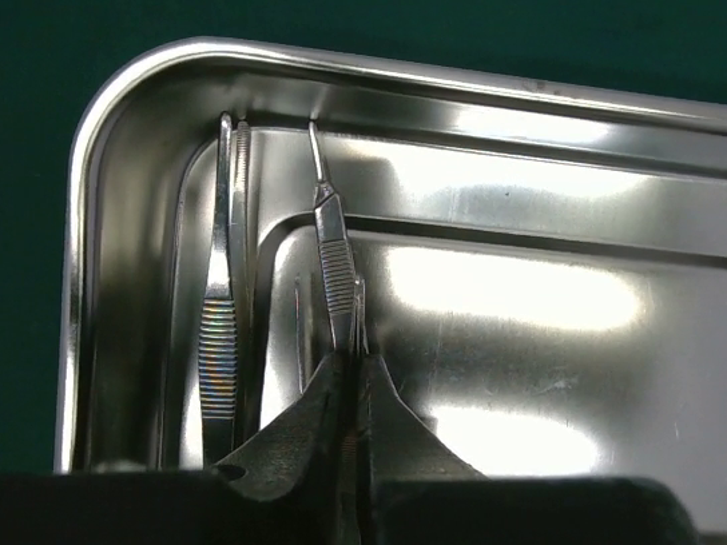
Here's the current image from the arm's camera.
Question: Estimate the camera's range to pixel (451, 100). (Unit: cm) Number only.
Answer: 13.2

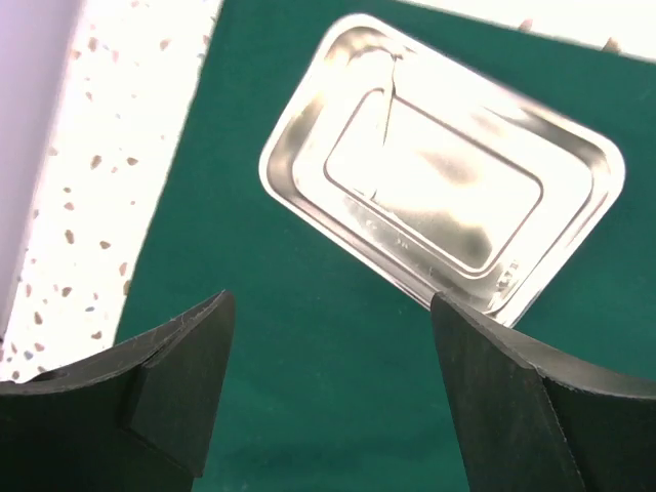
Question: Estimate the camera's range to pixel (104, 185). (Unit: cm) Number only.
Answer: 47.8

